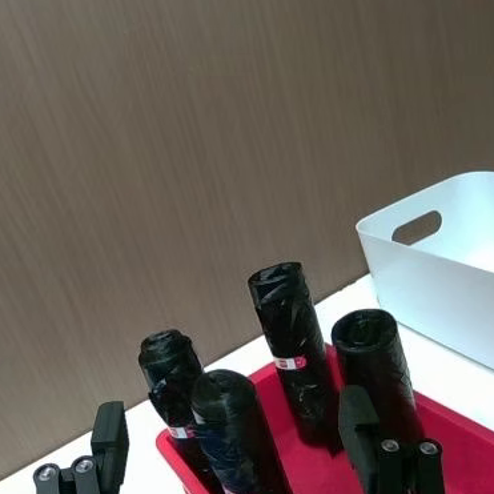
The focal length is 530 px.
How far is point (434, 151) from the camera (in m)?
0.74
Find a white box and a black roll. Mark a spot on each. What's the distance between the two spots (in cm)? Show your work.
White box: at (465, 286), depth ≈ 46.1 cm
Black roll: at (237, 442), depth ≈ 29.5 cm
Difference in the image plane ≈ 22.1 cm
Depth difference = 46.1 - 29.5 = 16.6 cm
Total distance = sqrt(difference in the image plane^2 + depth difference^2) = sqrt(22.1^2 + 16.6^2) = 27.6 cm
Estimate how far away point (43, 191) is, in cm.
51.6
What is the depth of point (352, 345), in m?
0.31
